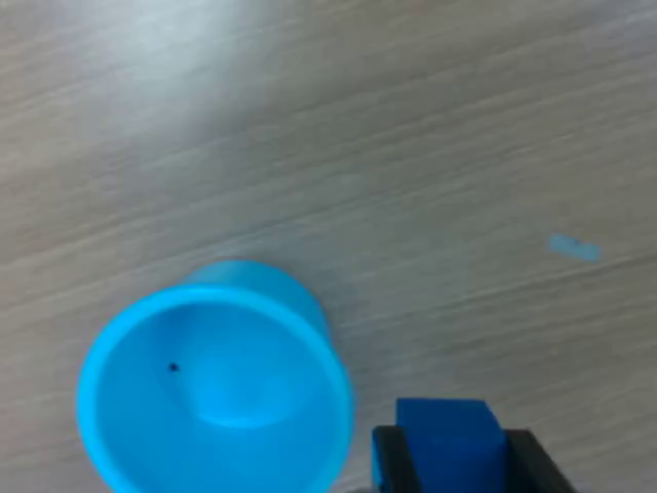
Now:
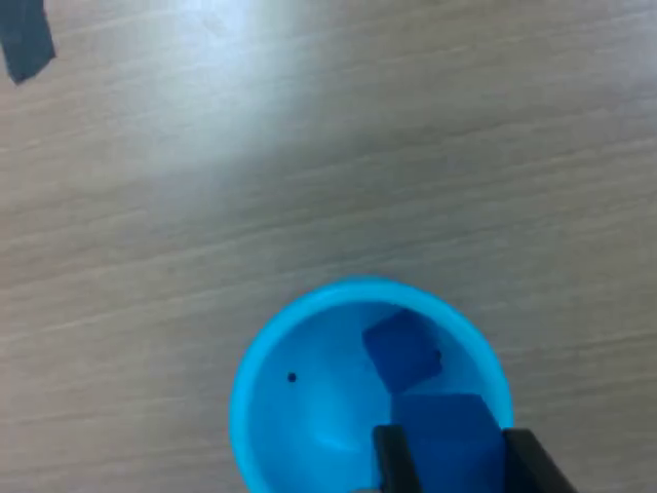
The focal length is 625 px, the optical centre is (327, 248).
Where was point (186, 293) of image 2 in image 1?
[53, 292]
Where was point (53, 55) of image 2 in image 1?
out of view
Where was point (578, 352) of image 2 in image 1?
[448, 314]
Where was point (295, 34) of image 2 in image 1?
[122, 16]
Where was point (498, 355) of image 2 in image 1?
[371, 324]
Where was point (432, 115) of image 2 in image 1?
[277, 90]
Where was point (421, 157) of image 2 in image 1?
[271, 135]
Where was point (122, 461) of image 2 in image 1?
[19, 457]
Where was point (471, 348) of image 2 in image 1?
[299, 338]
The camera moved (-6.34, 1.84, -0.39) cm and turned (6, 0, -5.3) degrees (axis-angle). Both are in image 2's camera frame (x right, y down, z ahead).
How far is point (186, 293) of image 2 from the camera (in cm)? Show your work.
Match in image 1: (53, 292)
Lens distortion: small
With the camera's turn undone = (53, 292) rotated by (-6, 0, 5.3) degrees = (44, 332)
Shift in x = 44 - 186 = -142 px
Pixels from centre = 44 - 327 = -283 px
Depth = (focal length * move right - pixels from centre * move ahead) / shift = (625 * (-6.34) - (-283) * (-0.39)) / (-142) = (-3962.5 - 110.37) / (-142) = -4072.87 / (-142) = 28.7 cm
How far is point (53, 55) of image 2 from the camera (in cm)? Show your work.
Match in image 1: out of view, so can't triangulate
Depth: about 28.2 cm
